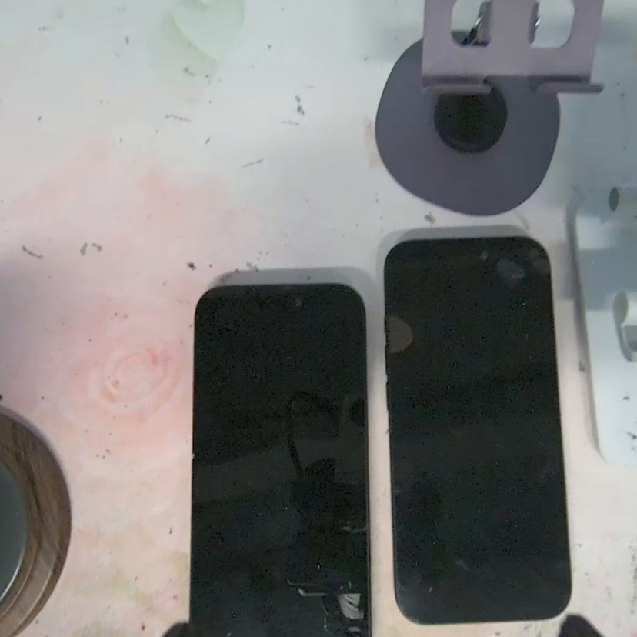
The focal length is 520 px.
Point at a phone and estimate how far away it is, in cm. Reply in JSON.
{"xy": [278, 554], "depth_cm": 21.0}
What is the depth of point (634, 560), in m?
0.219
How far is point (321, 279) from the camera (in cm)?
23.2
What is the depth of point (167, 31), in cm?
24.7
